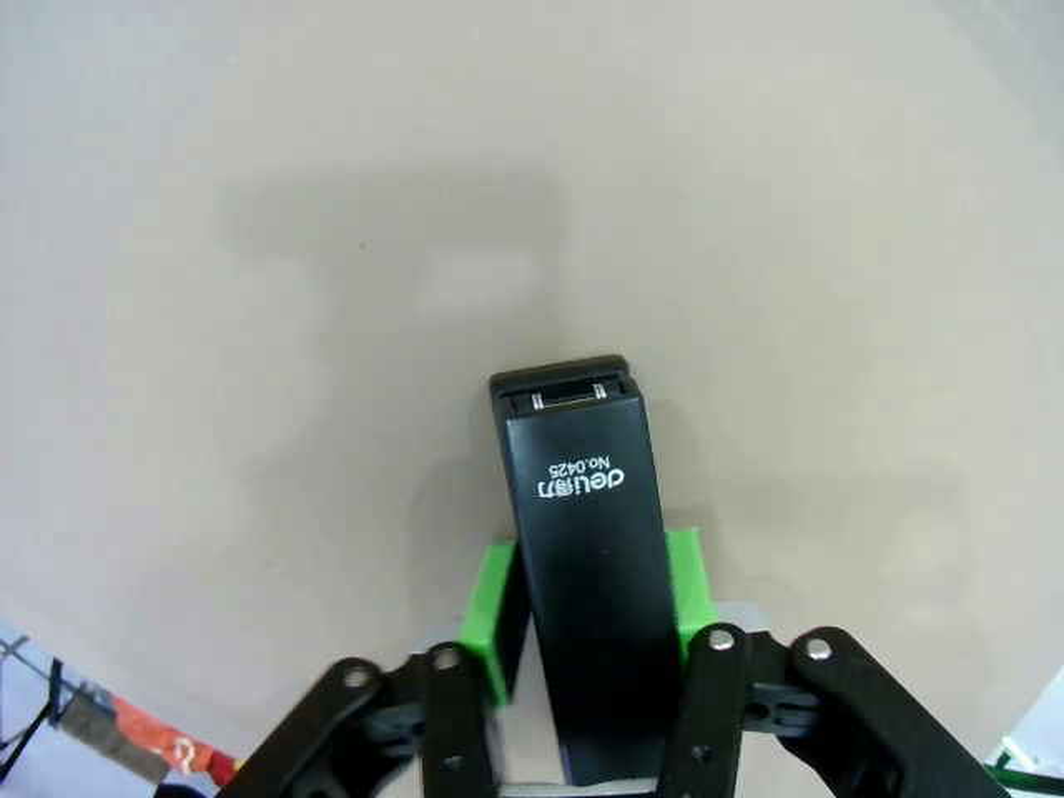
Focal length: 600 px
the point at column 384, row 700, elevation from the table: 6 cm
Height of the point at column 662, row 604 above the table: 5 cm
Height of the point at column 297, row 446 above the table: 0 cm
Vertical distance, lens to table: 14 cm
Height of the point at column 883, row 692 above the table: 8 cm
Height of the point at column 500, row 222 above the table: 0 cm
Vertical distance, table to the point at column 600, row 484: 4 cm
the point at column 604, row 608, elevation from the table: 5 cm
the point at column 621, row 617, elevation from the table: 5 cm
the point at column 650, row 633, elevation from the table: 5 cm
